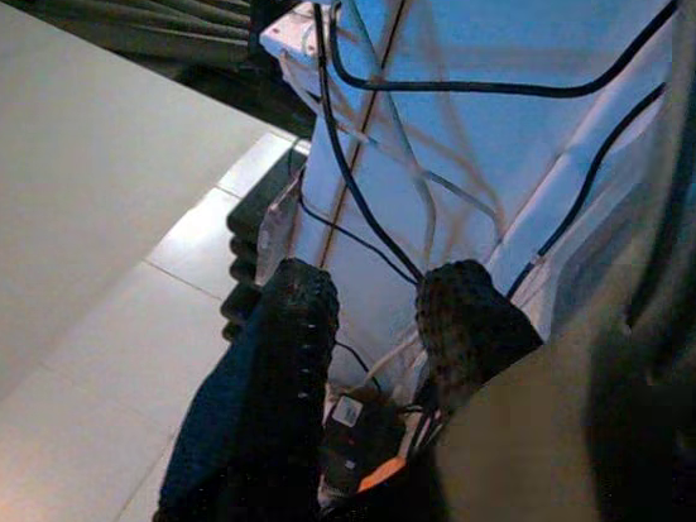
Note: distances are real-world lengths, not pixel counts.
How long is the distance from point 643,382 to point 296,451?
0.173 ft

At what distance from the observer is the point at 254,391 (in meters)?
0.068

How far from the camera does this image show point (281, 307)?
0.276 feet

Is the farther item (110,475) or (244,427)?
(110,475)

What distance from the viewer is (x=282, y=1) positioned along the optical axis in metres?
0.439

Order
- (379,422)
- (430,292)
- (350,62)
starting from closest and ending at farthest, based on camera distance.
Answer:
1. (430,292)
2. (350,62)
3. (379,422)

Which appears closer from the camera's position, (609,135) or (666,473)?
(666,473)

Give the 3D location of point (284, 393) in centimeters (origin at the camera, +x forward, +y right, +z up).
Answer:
(6.9, -0.9, -1.8)

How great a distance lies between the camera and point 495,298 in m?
0.097

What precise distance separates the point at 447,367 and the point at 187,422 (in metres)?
0.042

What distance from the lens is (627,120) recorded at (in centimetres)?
33.7

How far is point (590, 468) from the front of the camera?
2.76 inches

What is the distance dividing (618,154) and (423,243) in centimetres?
18.7

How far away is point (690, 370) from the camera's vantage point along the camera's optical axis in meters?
0.074

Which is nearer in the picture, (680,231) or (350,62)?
(680,231)

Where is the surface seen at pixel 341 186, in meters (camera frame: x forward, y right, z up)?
(0.474, -0.006, 0.070)

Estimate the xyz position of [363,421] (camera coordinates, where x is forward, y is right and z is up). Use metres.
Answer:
(0.717, 0.021, -0.224)

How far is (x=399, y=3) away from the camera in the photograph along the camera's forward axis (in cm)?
34.1

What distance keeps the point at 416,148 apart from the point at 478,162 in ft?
0.171

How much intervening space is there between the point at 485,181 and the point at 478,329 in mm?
359

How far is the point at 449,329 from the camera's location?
0.301 ft

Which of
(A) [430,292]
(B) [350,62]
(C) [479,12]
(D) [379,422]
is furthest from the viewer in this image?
(D) [379,422]
